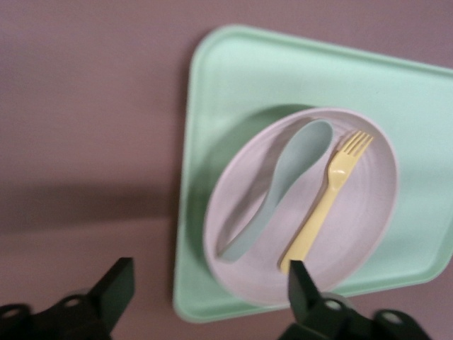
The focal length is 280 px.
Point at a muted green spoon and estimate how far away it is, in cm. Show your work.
Pixel: (310, 142)
Endpoints: (219, 257), (326, 121)
Span in pixels = √((326 − 219)² + (257 − 121)²) = 173 px
True span ≈ 14.4 cm
Depth = focal length × true span ÷ span in pixels = 280 × 14.4 ÷ 173 = 23.3 cm
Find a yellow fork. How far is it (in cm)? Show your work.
Pixel: (343, 162)
Endpoints: (282, 272), (362, 131)
Span in pixels = √((362 − 282)² + (272 − 131)²) = 162 px
True span ≈ 15.4 cm
Depth = focal length × true span ÷ span in pixels = 280 × 15.4 ÷ 162 = 26.6 cm
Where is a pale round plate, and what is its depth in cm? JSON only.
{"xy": [352, 229], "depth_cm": 28.8}
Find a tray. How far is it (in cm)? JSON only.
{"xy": [253, 76], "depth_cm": 20.9}
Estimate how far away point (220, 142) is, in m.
0.218
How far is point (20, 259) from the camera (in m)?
0.208
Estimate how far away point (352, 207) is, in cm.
28.0
